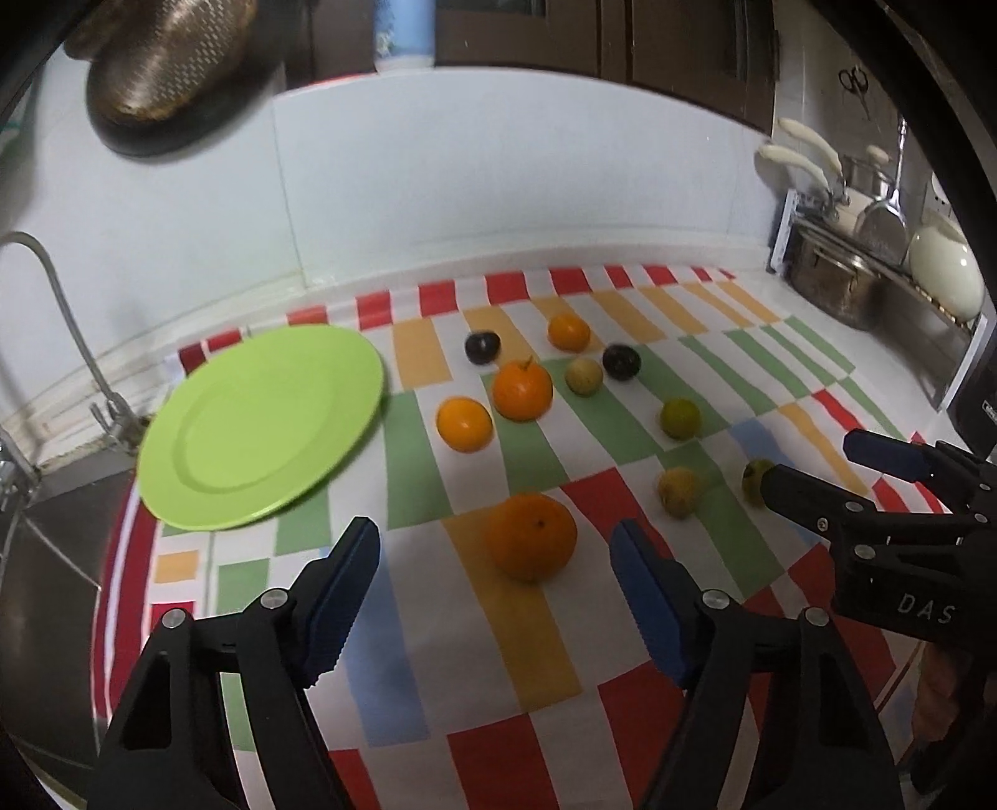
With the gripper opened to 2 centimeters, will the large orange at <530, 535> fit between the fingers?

no

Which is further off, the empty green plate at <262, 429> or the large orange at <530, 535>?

the empty green plate

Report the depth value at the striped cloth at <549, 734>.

approx. 11.9 centimeters

